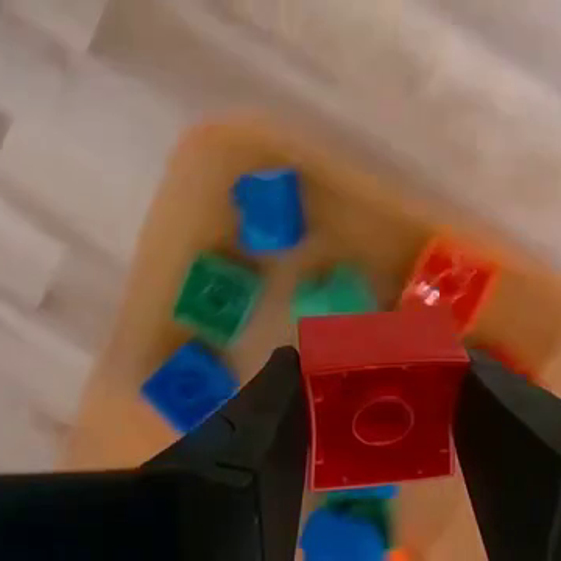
* **breadth of the green cube at column 218, row 296:** 0.032 meters.
* **more distant: the red cube at column 384, row 360 or the green cube at column 218, row 296:** The green cube.
* **camera depth of the blue cube at column 190, row 387:** 0.237 meters.
